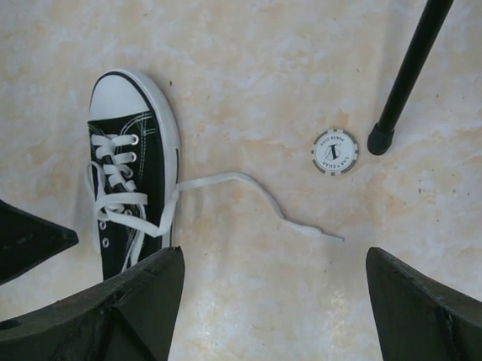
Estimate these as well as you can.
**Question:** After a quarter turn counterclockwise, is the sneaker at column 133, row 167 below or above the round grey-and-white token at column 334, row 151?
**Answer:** below

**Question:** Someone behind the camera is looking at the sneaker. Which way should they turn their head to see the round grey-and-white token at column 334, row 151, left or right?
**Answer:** right

